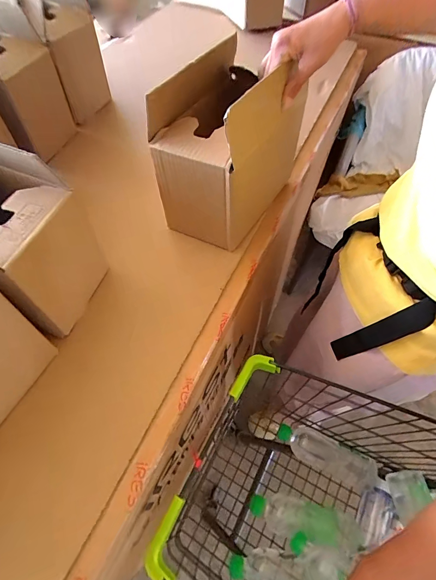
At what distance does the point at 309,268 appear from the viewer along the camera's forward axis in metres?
1.185

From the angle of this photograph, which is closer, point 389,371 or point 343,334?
point 389,371

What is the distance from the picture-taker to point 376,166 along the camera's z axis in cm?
110.1

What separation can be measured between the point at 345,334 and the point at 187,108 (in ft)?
1.417

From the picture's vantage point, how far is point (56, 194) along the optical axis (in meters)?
0.373

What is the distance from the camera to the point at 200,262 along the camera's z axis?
66.4 cm

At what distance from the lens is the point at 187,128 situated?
0.430m

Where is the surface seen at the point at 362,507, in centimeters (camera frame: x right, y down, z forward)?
(29.4, 44.4, 63.3)

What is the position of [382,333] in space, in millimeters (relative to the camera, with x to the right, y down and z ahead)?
(224, 59, 422)

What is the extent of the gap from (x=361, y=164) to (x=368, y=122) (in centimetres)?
13.4

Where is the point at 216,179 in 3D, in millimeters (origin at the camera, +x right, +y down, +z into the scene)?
(-2, -150, 421)

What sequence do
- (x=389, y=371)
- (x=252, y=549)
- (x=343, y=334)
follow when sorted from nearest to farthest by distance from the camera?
(x=389, y=371), (x=343, y=334), (x=252, y=549)

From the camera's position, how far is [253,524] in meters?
0.600

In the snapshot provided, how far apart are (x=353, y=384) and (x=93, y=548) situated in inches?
16.61

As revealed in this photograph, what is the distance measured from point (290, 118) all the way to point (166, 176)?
0.694 feet

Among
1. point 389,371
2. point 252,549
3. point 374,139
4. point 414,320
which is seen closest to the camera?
point 414,320

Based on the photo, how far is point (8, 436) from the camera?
387 millimetres

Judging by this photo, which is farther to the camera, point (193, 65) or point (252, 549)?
point (252, 549)

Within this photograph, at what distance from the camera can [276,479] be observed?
0.642 metres

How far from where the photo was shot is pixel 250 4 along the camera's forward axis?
87.4 cm

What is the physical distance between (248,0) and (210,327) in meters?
0.949

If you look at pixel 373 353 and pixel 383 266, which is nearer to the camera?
pixel 383 266

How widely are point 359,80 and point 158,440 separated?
3.933ft
